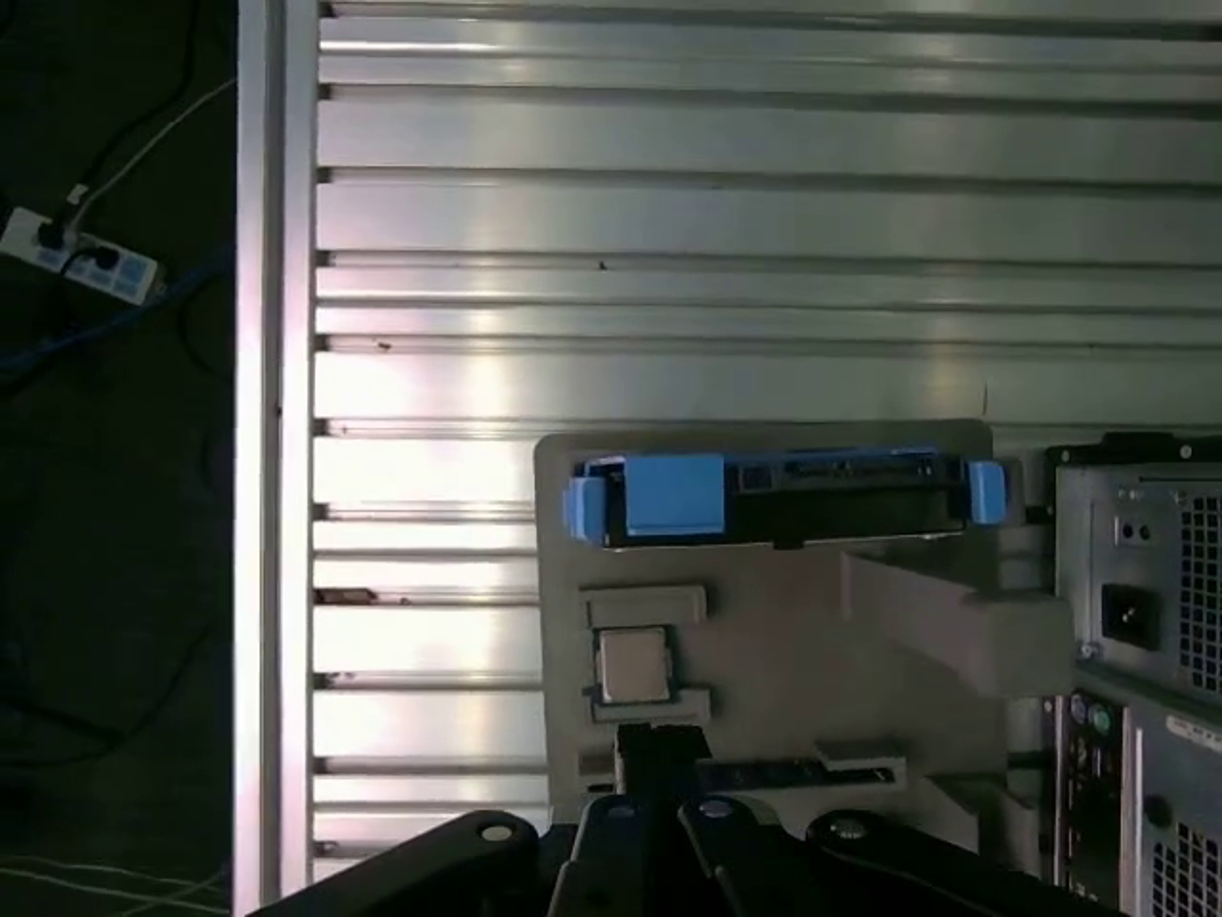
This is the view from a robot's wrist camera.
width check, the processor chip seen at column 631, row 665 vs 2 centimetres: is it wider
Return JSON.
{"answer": true}

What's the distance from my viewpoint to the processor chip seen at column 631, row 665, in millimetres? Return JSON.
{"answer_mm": 342}

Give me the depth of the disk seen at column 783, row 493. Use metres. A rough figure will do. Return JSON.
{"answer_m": 0.21}

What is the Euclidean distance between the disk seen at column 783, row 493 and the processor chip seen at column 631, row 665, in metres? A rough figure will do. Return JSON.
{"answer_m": 0.16}

